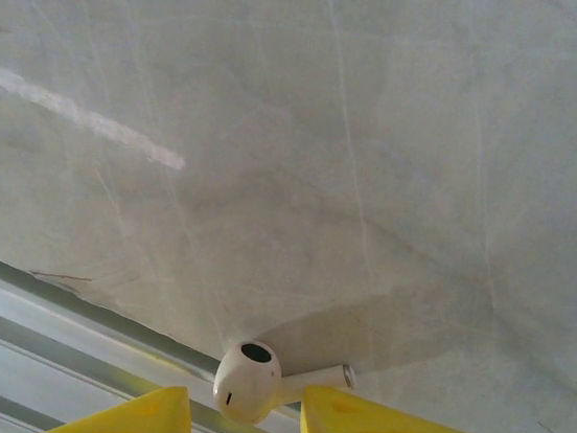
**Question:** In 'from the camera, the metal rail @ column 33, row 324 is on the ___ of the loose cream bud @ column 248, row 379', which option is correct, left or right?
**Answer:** Left

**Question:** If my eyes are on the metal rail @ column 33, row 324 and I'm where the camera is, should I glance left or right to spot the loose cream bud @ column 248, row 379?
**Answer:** Right

